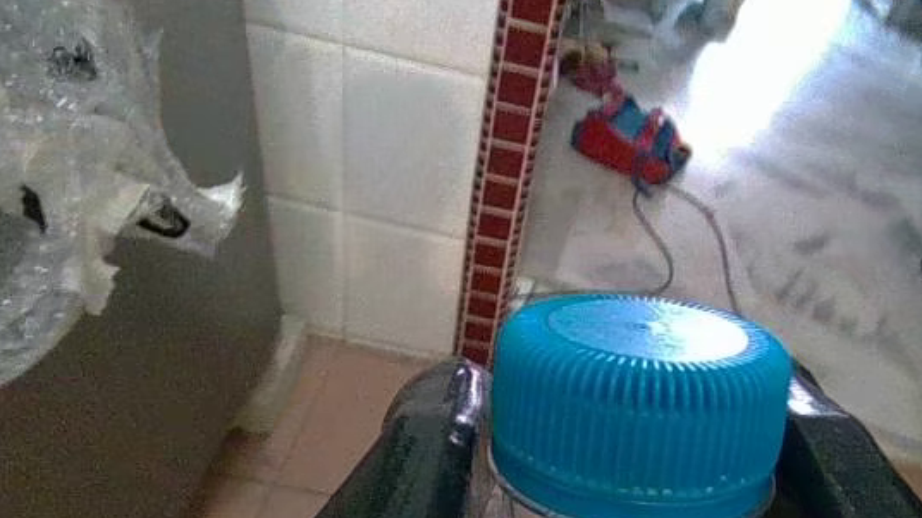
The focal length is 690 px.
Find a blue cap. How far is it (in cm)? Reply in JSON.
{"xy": [639, 408], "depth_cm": 6.1}
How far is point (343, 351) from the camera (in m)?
1.090
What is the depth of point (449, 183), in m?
0.894
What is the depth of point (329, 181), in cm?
90.7
